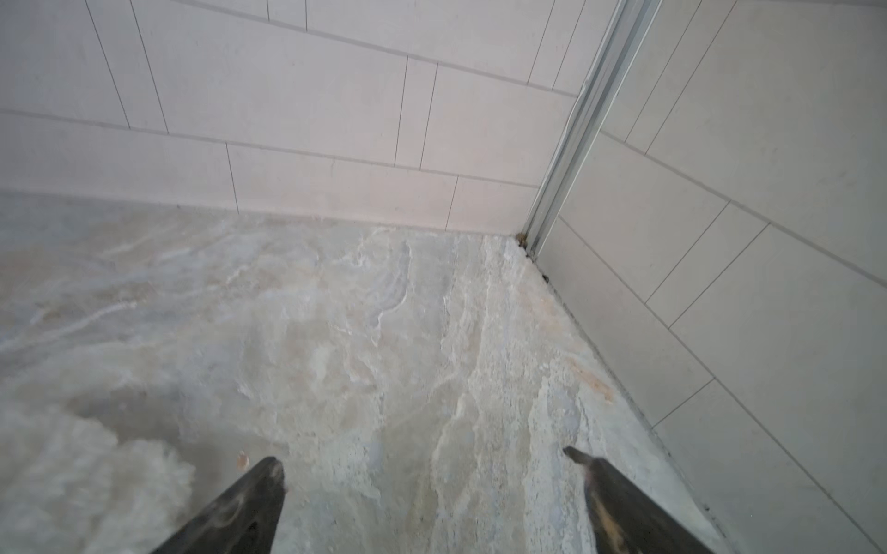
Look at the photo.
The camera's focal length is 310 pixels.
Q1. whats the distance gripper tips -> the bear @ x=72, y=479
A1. 230 mm

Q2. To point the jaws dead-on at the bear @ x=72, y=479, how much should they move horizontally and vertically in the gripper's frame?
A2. left by 207 mm, down by 82 mm

